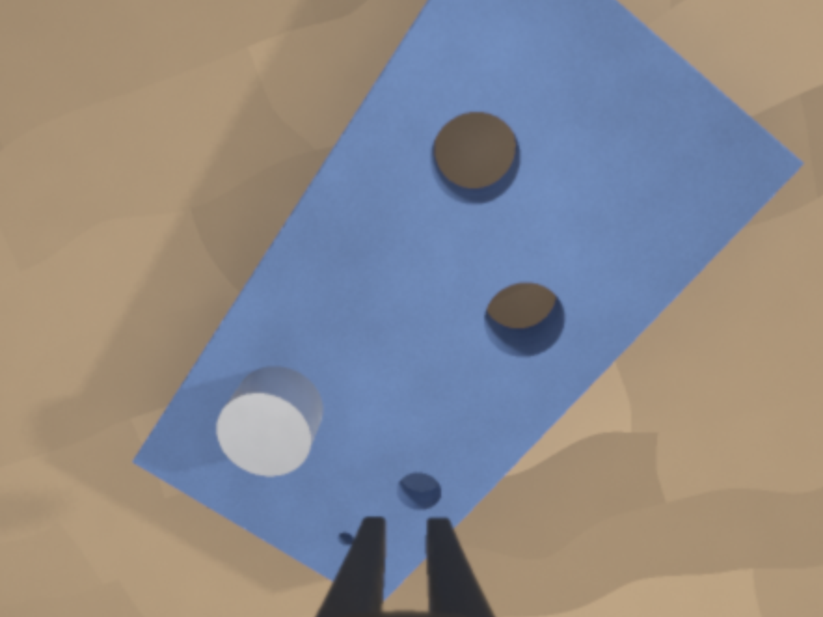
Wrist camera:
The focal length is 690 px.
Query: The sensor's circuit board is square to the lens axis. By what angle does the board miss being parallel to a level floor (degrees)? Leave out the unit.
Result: 21
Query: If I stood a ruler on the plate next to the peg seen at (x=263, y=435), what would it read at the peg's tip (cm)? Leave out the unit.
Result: 1.6
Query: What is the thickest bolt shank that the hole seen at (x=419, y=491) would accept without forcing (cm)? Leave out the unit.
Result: 1.3
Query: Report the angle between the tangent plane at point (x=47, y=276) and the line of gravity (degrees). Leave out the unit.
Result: 90
